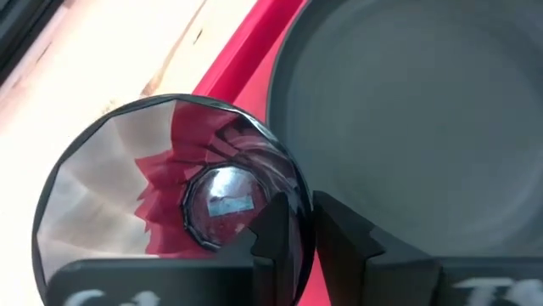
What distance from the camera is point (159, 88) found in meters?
0.225

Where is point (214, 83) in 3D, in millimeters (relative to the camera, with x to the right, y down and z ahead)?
(-45, -54, 206)

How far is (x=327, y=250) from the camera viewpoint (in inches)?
3.37

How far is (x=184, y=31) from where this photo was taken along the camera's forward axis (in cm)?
23.2

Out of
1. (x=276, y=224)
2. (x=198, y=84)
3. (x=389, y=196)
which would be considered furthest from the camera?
(x=198, y=84)

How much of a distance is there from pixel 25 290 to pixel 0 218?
6.1 cm

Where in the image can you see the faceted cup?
(170, 195)

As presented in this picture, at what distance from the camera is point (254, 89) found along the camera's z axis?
0.699 ft

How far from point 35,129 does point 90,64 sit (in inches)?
2.76

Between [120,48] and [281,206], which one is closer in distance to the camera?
[281,206]

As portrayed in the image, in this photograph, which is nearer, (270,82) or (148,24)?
(270,82)

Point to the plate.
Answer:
(417, 127)

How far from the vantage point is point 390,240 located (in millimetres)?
67

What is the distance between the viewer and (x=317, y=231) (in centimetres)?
9.5

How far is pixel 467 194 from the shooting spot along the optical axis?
0.666 feet

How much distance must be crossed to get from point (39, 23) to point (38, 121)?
81 millimetres

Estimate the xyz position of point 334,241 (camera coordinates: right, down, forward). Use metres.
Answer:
(0.017, 0.024, 0.078)

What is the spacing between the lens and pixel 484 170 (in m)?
0.195
